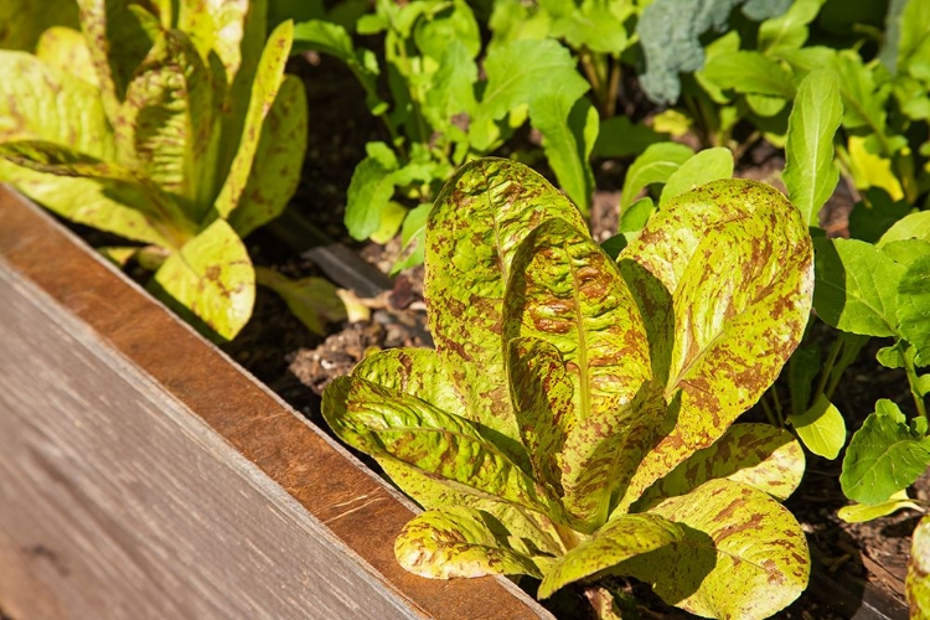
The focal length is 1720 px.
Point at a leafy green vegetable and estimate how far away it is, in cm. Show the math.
Location: (595, 393)
Edges: (365, 360), (800, 449)
Span in the image = √((800 − 365)² + (449 − 360)²) = 444 px
Actual span ≈ 20.8 cm
Depth = focal length × actual span ÷ span in the image = 1720 × 20.8 ÷ 444 = 80.6 cm
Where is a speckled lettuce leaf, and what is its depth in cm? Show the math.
Location: (718, 306)
Edges: (631, 500), (745, 182)
Span in the image = √((745 − 631)² + (500 − 182)²) = 338 px
Actual span ≈ 15.7 cm
Depth = focal length × actual span ÷ span in the image = 1720 × 15.7 ÷ 338 = 79.9 cm
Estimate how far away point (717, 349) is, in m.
0.80
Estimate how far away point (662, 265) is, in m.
0.84
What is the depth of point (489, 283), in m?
0.82
